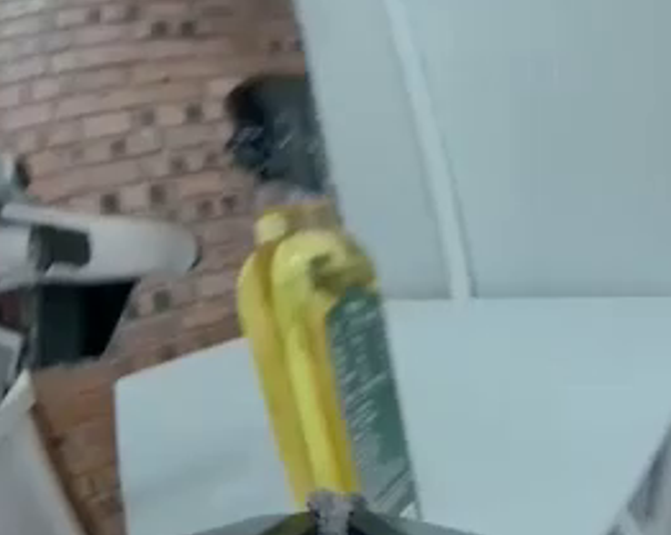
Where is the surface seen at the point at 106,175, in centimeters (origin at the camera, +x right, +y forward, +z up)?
(-49.7, 77.9, 21.2)

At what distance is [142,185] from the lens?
0.814m

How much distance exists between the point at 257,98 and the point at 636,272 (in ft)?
1.685

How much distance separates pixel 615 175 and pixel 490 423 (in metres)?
0.391

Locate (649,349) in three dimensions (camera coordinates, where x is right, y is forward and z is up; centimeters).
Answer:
(27.2, 27.3, -6.3)

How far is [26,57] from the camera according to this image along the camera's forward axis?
0.697m

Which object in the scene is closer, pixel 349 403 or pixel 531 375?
pixel 349 403

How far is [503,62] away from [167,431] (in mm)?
671

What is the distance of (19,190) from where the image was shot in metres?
0.173

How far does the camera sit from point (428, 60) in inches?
26.37

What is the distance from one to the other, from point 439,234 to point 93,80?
82.6 cm

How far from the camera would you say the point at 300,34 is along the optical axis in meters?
1.013

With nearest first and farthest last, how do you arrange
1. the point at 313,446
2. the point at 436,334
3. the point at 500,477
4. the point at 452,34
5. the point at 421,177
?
the point at 313,446, the point at 500,477, the point at 436,334, the point at 452,34, the point at 421,177

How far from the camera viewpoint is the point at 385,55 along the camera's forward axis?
0.752 meters

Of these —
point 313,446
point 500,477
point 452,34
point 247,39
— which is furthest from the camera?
point 247,39

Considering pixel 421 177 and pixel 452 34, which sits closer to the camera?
pixel 452 34

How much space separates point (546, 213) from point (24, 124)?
101.9cm

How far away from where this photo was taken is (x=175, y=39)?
0.859 m

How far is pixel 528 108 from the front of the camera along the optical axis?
1.718 feet

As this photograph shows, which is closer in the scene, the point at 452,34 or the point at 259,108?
the point at 259,108

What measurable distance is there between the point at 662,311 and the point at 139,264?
0.490 m

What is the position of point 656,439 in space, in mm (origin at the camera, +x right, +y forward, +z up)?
(186, 168, -93)

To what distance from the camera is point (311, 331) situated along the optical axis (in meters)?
0.128
